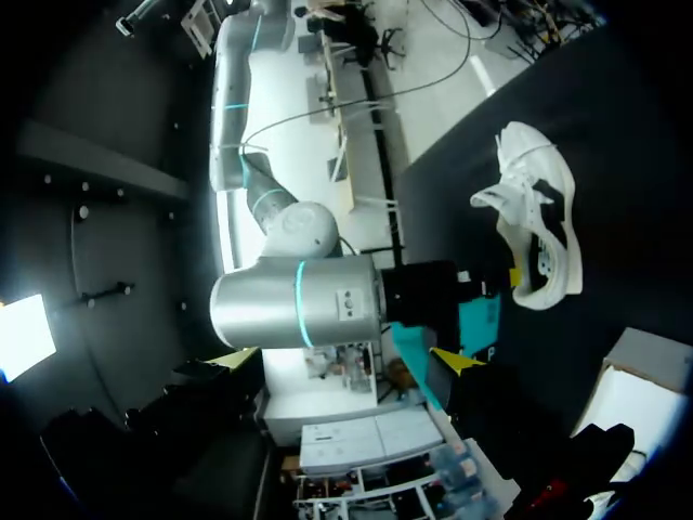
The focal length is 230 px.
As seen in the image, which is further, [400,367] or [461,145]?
[400,367]

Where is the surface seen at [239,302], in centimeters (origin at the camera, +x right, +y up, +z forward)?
(-11.2, -3.7, 21.6)

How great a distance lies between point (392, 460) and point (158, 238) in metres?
4.125

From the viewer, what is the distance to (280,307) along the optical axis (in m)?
0.212

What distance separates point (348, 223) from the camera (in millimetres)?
3195

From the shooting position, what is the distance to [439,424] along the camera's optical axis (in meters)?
2.366

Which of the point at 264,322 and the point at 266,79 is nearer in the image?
the point at 264,322

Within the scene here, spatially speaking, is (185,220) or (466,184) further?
(185,220)

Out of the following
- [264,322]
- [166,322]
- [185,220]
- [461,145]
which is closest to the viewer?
[264,322]

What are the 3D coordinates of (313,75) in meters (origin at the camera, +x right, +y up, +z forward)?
(-0.588, 3.268, 2.857)

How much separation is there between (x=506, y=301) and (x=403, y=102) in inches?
110.13

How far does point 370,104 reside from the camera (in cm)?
279.7

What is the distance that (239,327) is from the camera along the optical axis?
0.218m

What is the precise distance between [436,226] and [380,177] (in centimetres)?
284.8

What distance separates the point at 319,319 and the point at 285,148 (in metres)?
3.450

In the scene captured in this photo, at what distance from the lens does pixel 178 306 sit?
2.498 m

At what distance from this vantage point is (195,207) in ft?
8.807

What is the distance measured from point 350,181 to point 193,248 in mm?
2371

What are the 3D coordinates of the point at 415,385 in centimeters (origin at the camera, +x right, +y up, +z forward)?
(101.7, -179.2, 302.4)

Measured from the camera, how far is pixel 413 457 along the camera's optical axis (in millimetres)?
2021

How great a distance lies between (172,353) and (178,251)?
1.467 metres

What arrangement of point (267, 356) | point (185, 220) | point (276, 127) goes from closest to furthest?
point (185, 220) → point (276, 127) → point (267, 356)

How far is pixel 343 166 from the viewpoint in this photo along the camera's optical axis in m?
2.783
